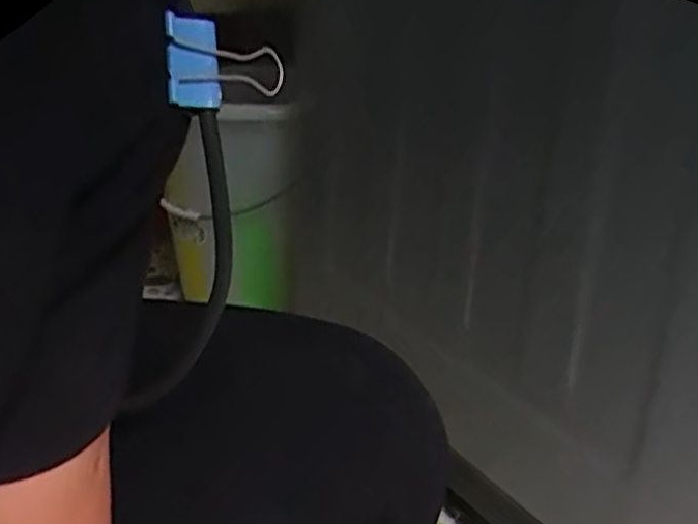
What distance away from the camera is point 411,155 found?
0.627m

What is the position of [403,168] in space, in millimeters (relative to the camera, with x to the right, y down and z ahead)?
(46, -80, 642)

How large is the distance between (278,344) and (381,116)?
0.373 metres

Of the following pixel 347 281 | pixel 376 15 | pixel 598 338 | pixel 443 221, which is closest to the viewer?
pixel 598 338

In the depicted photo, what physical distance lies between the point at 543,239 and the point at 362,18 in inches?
11.42

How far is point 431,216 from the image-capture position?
0.612 meters

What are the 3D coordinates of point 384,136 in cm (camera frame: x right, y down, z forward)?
(3.1, -11.1, 66.2)

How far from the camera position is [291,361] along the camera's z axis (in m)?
0.333

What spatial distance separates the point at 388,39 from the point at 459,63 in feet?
0.380

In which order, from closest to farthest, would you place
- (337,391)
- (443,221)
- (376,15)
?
(337,391), (443,221), (376,15)

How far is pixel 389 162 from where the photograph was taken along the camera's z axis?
2.159 feet

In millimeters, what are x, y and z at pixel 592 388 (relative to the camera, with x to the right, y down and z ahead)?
(168, 87, 518)

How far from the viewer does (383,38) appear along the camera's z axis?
2.151ft

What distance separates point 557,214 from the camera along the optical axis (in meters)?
0.502

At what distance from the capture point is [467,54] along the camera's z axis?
0.541 metres

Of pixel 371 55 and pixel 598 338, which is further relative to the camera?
pixel 371 55

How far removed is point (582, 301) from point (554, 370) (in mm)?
60

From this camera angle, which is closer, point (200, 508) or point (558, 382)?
point (200, 508)

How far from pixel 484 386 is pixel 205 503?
320 mm

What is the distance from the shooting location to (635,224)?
0.445m

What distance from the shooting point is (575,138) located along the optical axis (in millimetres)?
461

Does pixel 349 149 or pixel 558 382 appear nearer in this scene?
pixel 558 382

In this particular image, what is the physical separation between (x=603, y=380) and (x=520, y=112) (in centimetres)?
18.9
